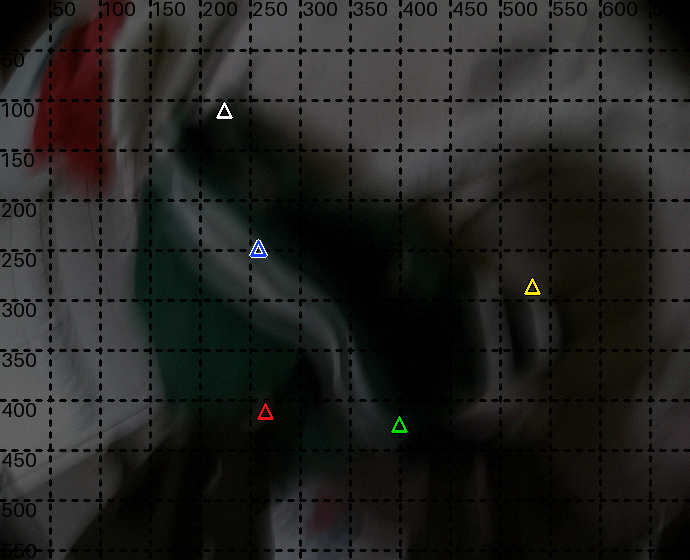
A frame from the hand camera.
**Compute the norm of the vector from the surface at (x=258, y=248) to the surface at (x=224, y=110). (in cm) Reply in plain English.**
Going straight from the surface at (x=258, y=248) to the surface at (x=224, y=110) covers 11 centimetres.

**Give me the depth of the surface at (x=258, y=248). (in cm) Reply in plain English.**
The distance from the camera to the surface at (x=258, y=248) is 9 centimetres.

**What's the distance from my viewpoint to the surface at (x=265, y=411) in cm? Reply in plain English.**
The photo places the surface at (x=265, y=411) at a depth of 8 centimetres.

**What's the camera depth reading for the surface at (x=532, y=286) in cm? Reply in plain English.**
The surface at (x=532, y=286) is at a depth of 8 centimetres.

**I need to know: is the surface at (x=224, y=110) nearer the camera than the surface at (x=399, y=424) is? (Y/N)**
N

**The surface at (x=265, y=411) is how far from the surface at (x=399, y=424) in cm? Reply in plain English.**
As the crow flies, the surface at (x=399, y=424) to the surface at (x=265, y=411) is 4 centimetres.

